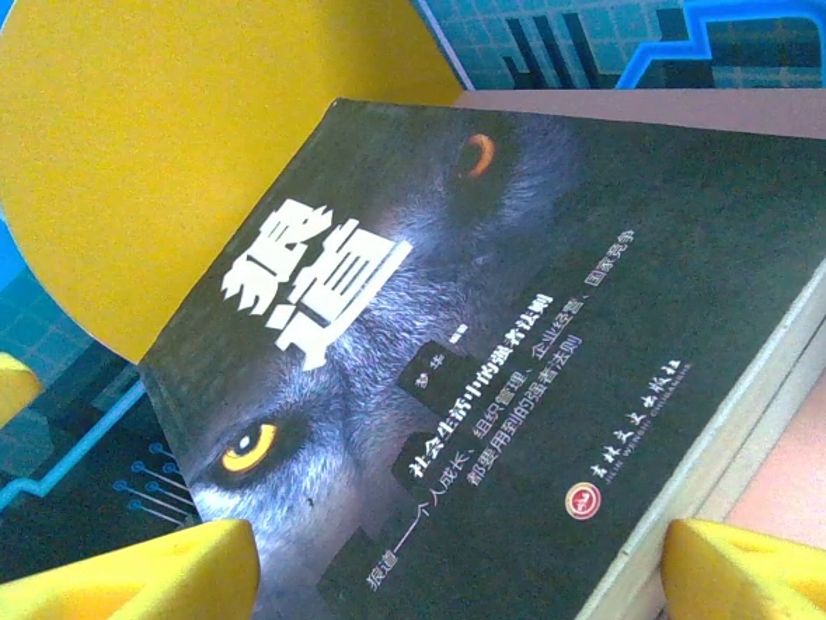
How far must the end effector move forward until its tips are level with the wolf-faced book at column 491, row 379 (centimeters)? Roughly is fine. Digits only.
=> 3
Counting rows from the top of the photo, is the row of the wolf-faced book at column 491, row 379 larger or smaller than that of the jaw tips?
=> smaller
